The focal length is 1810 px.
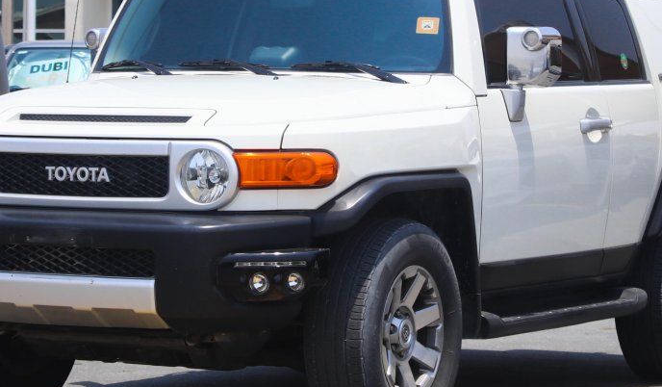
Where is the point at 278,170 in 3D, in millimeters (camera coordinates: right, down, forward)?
(-189, -81, 6517)

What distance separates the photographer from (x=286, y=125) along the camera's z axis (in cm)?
658

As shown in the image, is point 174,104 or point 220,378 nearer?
point 174,104

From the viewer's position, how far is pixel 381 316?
22.2 ft

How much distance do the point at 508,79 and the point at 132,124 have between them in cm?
181

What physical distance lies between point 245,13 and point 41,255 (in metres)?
1.76

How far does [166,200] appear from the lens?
651 cm

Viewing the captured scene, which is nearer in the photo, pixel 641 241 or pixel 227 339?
pixel 227 339

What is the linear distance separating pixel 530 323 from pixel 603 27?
177 cm

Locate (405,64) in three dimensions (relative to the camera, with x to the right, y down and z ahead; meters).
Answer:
(0.31, -0.54, 7.58)

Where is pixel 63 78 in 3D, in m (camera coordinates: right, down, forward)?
(-2.57, -1.11, 17.36)

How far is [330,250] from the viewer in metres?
6.72

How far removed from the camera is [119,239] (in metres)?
6.47

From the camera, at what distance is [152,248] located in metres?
6.43

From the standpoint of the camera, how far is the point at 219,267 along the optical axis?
6.40 m

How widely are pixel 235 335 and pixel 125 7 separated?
7.29 feet

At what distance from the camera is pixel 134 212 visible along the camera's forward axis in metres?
6.56

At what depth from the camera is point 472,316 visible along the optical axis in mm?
7554

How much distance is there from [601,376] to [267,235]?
3472 mm

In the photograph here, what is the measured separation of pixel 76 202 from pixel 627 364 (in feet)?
12.6

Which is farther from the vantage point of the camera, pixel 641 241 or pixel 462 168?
pixel 641 241
